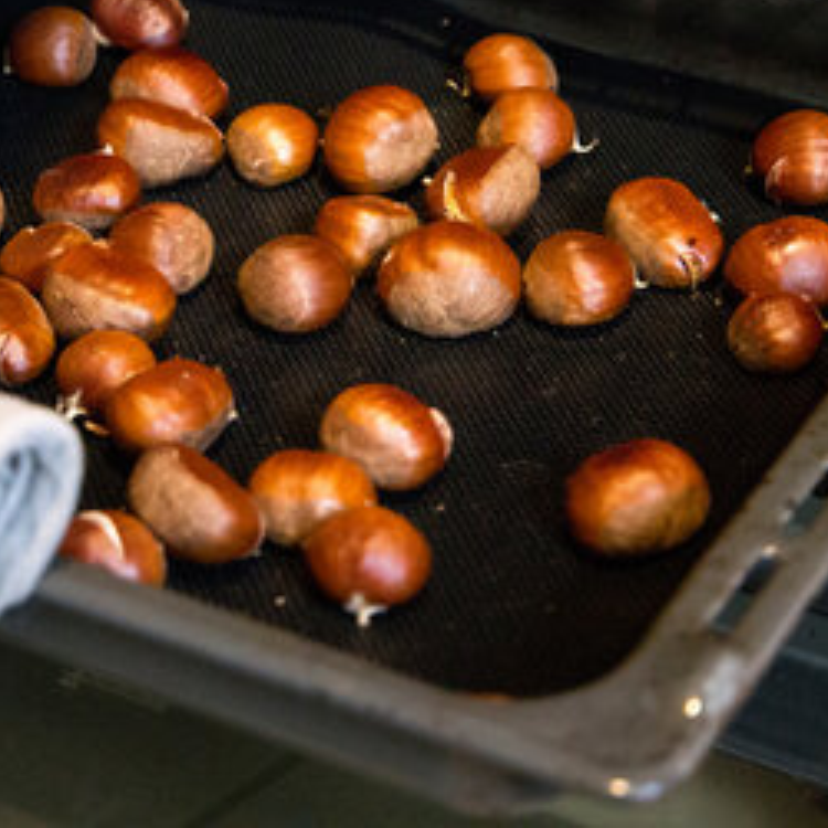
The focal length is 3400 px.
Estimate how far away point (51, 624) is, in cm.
78.0
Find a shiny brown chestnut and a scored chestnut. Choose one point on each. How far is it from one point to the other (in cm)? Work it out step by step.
Shiny brown chestnut: pixel (637, 498), depth ≈ 85.5 cm
Scored chestnut: pixel (193, 505), depth ≈ 84.9 cm
Difference across the image ≈ 11.1 cm
Depth difference = 85.5 - 84.9 = 0.6 cm
Total distance = √(difference across the image² + depth difference²) = √(11.1² + 0.6²) = 11.1 cm
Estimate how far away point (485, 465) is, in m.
0.899
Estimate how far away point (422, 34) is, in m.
1.067
